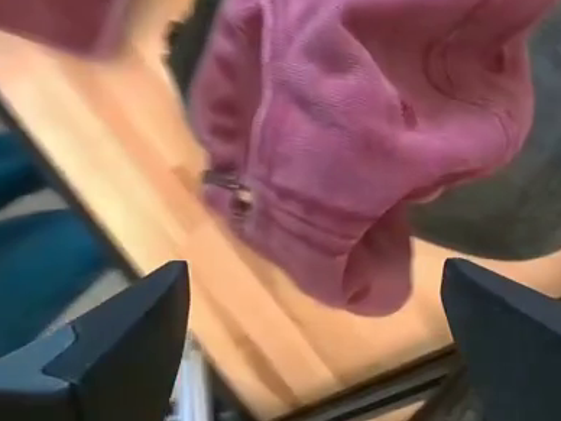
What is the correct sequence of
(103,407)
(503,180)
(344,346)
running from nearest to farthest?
1. (103,407)
2. (503,180)
3. (344,346)

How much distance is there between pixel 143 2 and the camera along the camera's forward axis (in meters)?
0.322

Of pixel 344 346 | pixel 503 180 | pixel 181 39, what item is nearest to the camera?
pixel 503 180

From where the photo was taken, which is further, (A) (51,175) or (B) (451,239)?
(A) (51,175)

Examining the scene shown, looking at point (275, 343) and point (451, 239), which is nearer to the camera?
point (451, 239)

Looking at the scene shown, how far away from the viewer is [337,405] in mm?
368

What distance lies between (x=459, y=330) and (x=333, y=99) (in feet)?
0.238

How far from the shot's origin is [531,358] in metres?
0.076

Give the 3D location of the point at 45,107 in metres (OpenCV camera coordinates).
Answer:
(-0.194, -0.085, 0.389)

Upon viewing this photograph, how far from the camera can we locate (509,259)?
0.258 m

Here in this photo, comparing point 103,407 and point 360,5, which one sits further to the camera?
point 360,5

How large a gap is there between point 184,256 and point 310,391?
0.488 feet

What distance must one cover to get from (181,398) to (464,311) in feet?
1.189

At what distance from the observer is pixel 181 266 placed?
104mm

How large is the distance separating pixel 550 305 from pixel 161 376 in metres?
0.070

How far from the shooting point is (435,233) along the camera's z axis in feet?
0.843

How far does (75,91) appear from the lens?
37.1 cm

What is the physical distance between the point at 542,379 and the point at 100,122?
1.192 ft

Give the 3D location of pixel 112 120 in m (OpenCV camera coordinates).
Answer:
(-0.131, -0.070, 0.367)

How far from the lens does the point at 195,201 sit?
1.186 ft

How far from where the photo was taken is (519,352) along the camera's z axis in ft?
0.258

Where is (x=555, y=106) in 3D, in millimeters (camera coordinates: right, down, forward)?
(126, -47, 212)

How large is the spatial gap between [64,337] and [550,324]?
7.4 centimetres
